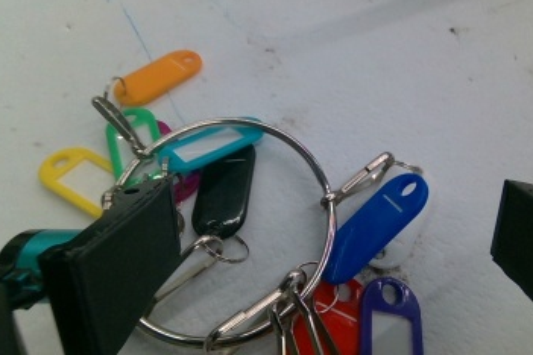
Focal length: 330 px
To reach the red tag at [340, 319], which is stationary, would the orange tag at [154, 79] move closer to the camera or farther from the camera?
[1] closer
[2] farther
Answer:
1
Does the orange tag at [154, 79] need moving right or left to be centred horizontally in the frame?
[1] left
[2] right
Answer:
2
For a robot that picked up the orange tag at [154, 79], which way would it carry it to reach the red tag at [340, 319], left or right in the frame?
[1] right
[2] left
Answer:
1
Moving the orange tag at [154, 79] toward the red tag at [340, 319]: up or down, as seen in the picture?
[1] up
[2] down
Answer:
2
